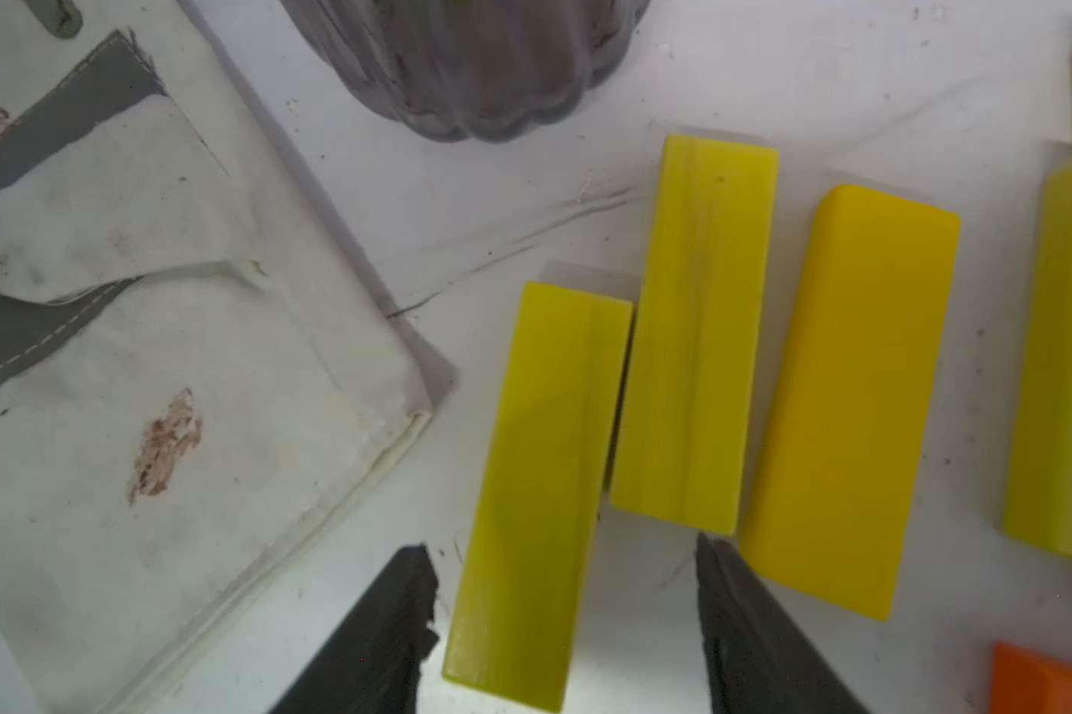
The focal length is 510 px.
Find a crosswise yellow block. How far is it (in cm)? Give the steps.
Pixel: (858, 369)
Edge pixels: (811, 594), (902, 199)
Span in the image = √((902 − 811)² + (594 − 199)²) = 405 px
True span ≈ 9.1 cm
Depth = focal length × true span ÷ span in the image = 510 × 9.1 ÷ 405 = 11.5 cm
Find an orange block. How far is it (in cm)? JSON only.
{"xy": [1060, 703], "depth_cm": 10.5}
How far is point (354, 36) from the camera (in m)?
0.121
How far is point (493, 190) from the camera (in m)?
0.157
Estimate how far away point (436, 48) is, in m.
0.119
